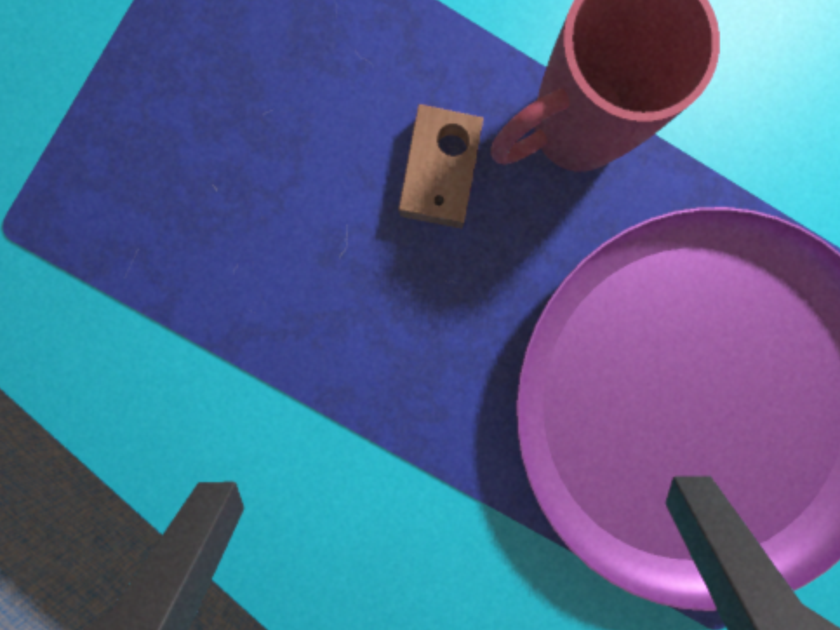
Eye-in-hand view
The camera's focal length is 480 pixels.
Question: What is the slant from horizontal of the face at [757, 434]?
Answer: 0°.

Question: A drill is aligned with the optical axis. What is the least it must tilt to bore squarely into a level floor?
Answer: 2°.

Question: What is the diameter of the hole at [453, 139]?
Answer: 2.1cm.

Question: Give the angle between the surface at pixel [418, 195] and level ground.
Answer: 0°.

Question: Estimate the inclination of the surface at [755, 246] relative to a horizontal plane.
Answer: 28°.

